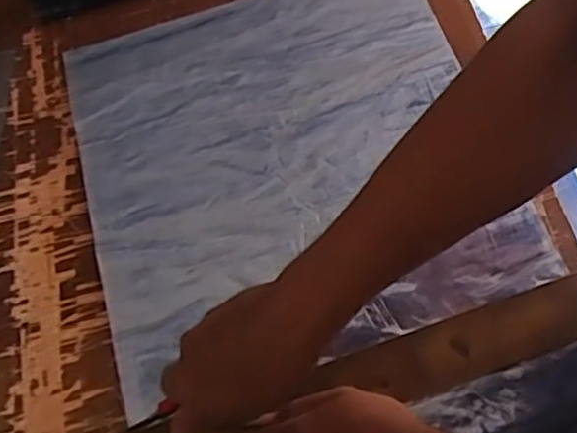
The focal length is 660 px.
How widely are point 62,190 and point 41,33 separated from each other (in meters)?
0.191

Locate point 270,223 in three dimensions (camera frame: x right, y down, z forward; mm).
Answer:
(-15, 5, 585)

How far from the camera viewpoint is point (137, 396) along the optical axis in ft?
1.780

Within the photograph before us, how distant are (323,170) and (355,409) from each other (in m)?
0.213

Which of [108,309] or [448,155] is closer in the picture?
[448,155]

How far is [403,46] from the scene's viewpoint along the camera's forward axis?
0.644m

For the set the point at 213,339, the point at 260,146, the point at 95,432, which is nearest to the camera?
the point at 213,339

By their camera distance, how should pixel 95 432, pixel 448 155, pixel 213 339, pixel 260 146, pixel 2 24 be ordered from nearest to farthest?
pixel 448 155 → pixel 213 339 → pixel 95 432 → pixel 260 146 → pixel 2 24

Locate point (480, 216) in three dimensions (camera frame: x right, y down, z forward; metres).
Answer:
(0.118, 0.000, 0.397)

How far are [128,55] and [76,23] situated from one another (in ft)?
0.292

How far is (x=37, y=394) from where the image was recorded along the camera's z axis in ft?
1.870

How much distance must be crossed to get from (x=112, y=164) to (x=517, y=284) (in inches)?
14.86

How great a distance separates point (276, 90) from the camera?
0.635 meters

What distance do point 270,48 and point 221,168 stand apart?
0.445 feet

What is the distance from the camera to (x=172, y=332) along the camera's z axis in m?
0.563

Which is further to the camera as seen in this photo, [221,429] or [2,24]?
[2,24]

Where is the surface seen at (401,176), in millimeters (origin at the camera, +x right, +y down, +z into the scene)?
(71, -25, 409)

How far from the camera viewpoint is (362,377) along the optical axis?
0.527 metres

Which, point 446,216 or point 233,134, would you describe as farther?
point 233,134

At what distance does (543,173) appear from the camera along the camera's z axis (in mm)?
381

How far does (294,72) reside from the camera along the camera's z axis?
2.104 ft

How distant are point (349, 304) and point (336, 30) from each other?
34.8 cm

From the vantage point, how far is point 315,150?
60.8 cm
